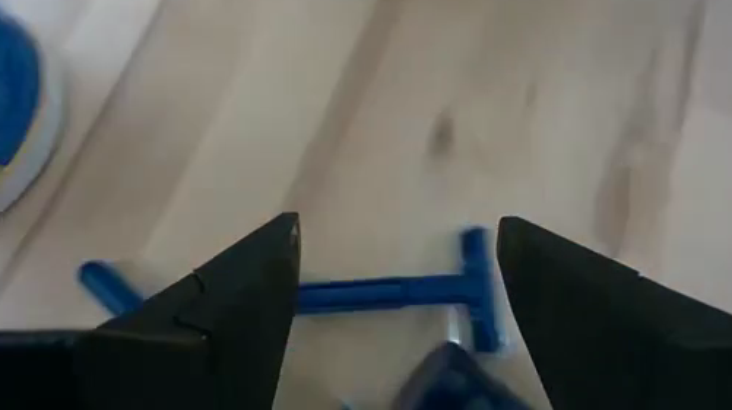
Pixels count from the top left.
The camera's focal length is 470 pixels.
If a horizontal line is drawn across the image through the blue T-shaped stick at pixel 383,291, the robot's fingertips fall above it.
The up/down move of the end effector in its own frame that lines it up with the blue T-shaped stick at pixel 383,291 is 42 mm down.
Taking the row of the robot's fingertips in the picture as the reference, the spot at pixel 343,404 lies below it.
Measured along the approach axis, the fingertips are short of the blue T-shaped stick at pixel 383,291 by 36 mm.
